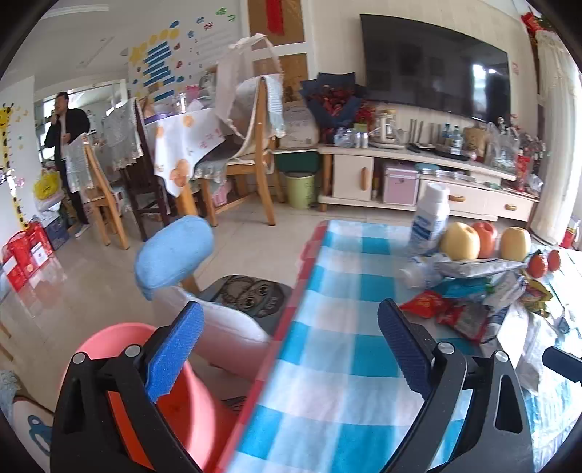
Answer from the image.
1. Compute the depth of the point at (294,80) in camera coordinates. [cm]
130.4
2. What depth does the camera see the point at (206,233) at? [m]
0.577
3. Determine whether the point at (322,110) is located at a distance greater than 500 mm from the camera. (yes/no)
Yes
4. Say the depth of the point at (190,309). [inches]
3.8
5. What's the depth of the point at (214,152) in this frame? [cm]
126.2
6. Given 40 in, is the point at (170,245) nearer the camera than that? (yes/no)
Yes
